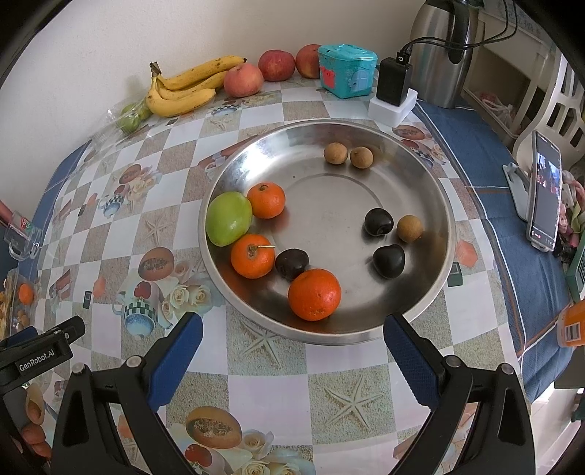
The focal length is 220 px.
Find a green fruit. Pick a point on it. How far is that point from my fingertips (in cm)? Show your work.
Where the fingertips would meet: at (293, 313), depth ≈ 12.9 cm
Green fruit: at (228, 220), depth ≈ 17.0 cm
Forward = object depth − fingertip depth = 17.0 − 12.9 = 4.1 cm
Right of the fingertips ≈ -5.0 cm
Down from the fingertips ≈ -6.1 cm
Distance = √(forward² + right² + down²) = √(4.1² + (-5.0)² + (-6.1)²) = 8.9 cm
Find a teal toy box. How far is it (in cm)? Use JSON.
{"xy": [346, 66], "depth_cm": 24.4}
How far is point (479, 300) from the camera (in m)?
0.16
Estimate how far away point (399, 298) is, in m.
0.17
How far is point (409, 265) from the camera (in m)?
0.18
